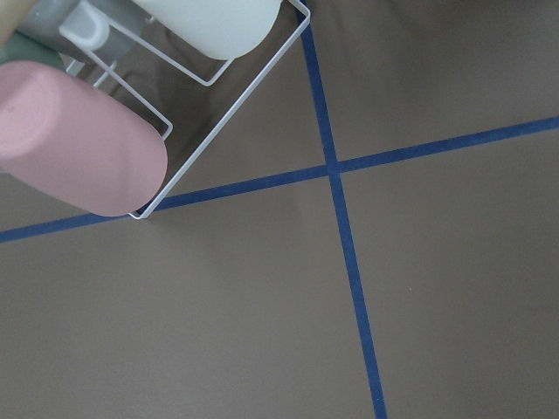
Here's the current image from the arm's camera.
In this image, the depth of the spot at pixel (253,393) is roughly 357 millimeters.
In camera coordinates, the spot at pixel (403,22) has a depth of 337 millimeters.
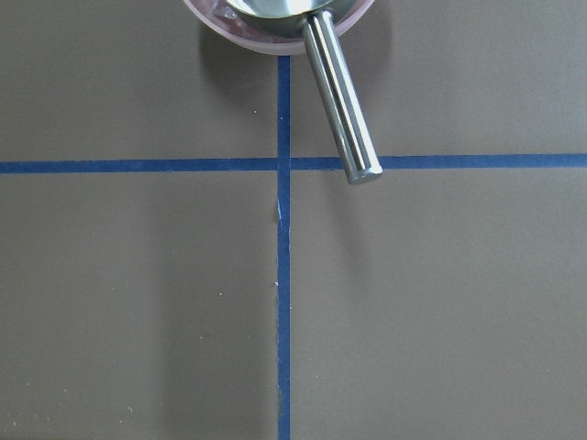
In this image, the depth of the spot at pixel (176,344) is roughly 346 millimeters.
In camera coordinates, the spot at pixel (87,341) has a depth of 352 millimeters.
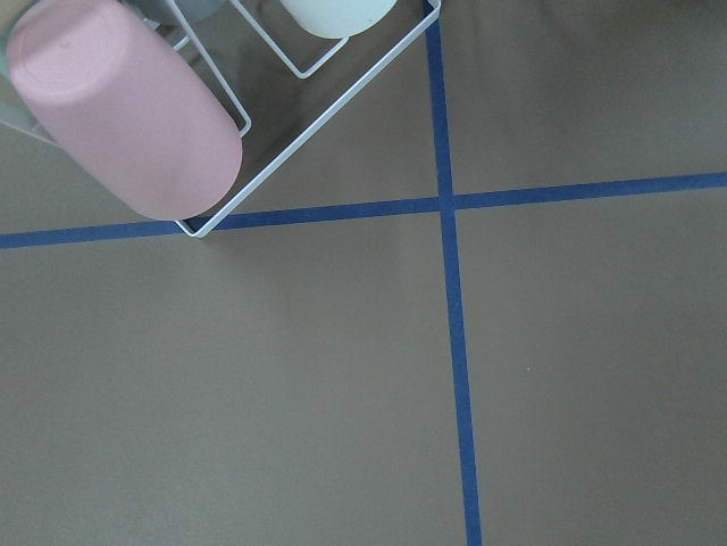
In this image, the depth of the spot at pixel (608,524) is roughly 347 millimeters.
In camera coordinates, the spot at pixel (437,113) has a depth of 355 millimeters.
